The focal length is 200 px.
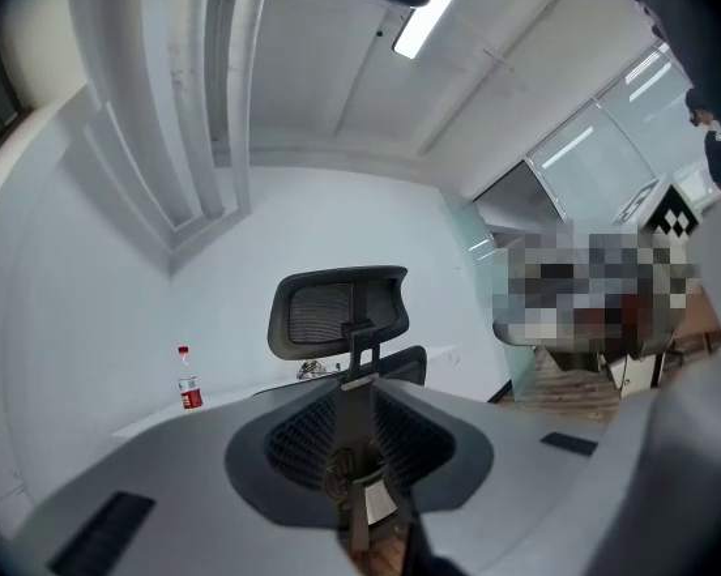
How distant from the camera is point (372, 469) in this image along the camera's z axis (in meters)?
0.51

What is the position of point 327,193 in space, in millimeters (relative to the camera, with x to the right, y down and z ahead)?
(-267, -769, 1500)

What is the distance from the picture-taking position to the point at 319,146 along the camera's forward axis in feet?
5.94

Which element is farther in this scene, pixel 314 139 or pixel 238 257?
pixel 314 139

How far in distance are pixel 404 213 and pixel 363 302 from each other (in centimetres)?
163.6

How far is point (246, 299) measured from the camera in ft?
3.35

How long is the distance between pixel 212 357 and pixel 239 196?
94.9 centimetres

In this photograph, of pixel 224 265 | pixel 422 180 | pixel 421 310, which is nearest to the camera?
pixel 224 265

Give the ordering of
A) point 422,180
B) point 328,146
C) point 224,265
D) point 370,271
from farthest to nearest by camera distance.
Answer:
1. point 422,180
2. point 328,146
3. point 224,265
4. point 370,271

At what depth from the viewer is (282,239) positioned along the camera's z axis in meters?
1.23

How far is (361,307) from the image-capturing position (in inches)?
14.92

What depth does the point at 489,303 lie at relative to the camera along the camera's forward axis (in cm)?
189.2

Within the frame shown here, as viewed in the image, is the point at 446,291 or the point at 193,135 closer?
the point at 193,135

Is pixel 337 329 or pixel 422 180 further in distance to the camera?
pixel 422 180

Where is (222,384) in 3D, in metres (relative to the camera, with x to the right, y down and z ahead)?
(-0.708, 0.507, 0.831)

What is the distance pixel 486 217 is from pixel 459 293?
180.4 cm

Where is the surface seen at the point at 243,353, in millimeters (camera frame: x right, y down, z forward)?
(-622, 353, 929)

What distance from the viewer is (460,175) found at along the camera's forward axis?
2.38 metres

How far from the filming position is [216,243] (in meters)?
1.04

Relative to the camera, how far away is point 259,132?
5.141ft

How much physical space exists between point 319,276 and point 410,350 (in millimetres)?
350

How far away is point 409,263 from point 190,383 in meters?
1.56

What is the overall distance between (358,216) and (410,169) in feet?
4.70
